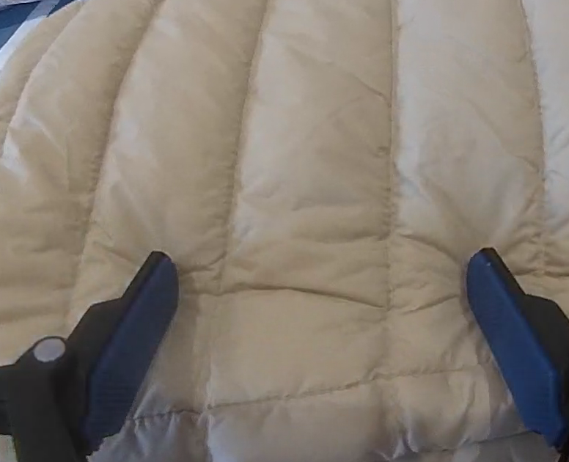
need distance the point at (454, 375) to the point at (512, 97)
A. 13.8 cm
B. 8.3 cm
B. 8.3 cm

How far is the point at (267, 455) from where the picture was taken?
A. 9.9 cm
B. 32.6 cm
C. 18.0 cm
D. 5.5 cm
A. 9.9 cm

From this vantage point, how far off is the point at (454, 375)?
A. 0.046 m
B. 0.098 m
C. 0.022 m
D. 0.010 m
B. 0.098 m

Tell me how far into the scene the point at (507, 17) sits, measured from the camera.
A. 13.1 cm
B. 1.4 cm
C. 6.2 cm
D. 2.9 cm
A. 13.1 cm

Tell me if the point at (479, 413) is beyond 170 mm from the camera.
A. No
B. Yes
A. No

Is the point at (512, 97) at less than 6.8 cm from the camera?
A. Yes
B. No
B. No

